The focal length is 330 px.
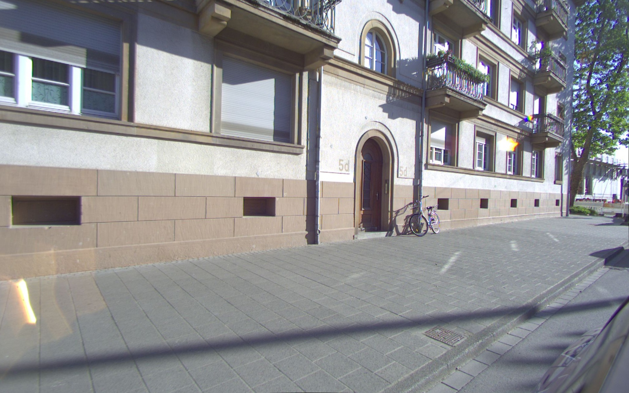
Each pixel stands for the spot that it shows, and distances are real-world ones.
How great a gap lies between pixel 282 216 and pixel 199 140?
2462 mm

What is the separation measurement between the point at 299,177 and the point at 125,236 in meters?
3.88

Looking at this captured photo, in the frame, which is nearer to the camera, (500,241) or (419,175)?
(500,241)

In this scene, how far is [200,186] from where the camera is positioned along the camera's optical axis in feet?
20.6

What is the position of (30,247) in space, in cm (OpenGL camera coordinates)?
(-406, -76, -473)

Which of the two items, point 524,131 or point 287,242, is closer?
point 287,242

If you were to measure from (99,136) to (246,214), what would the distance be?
10.2ft

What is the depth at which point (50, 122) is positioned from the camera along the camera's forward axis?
481 cm

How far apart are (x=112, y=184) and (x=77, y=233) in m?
0.87

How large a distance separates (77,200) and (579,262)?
32.5 ft

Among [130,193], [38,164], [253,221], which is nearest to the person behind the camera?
[38,164]

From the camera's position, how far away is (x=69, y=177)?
4978mm

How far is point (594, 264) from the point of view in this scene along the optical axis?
6.97 m

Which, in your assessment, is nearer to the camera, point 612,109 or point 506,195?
point 506,195

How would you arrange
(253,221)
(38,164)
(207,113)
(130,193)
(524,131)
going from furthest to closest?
(524,131) > (253,221) > (207,113) > (130,193) > (38,164)

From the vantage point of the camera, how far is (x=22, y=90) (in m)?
4.80

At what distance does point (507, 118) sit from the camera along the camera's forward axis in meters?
15.7

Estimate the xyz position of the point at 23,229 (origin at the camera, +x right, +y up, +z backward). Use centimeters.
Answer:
(-412, -51, -467)

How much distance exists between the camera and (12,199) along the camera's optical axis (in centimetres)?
462

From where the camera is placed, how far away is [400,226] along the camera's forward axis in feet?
34.2

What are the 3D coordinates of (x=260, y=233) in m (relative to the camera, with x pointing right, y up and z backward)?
(-1.09, -0.87, -7.15)

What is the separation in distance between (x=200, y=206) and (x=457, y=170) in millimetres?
10233

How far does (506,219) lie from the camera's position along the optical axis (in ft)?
52.1
